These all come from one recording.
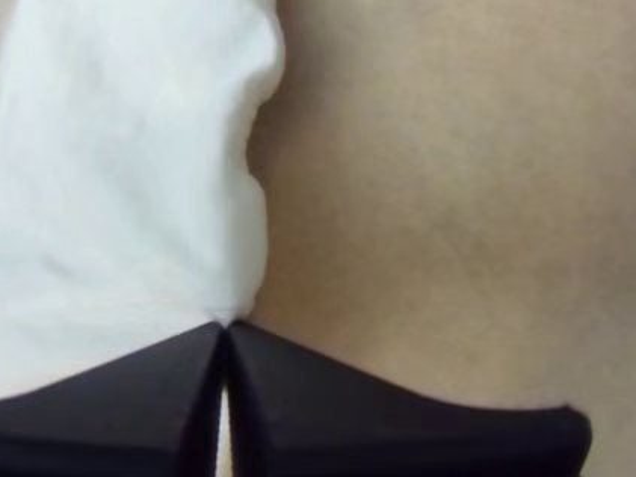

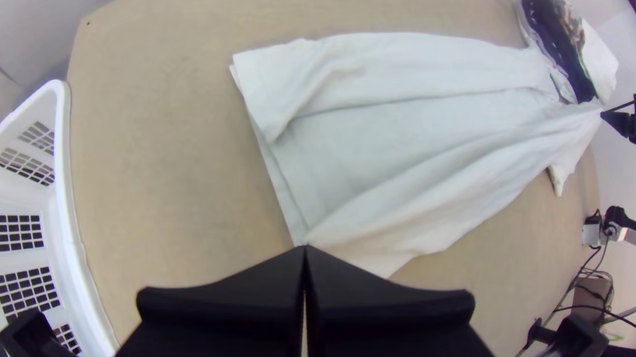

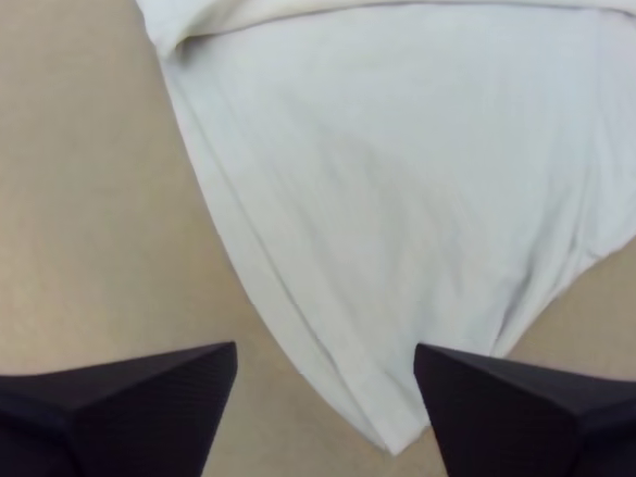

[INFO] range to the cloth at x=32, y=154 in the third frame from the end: 0.152 m
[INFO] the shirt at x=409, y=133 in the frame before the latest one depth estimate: 0.251 m
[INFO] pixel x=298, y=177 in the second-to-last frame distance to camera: 0.220 m
